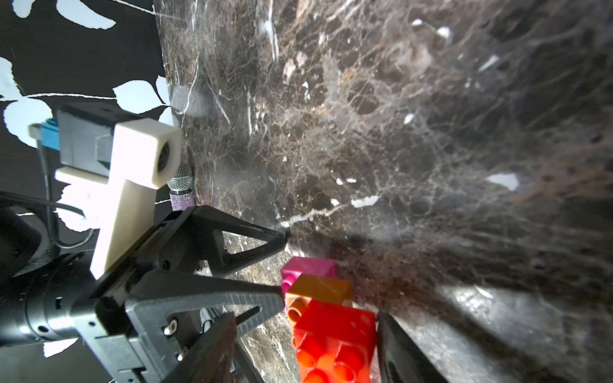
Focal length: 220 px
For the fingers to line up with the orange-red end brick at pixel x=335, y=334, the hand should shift 1.2 centimeters to the right.
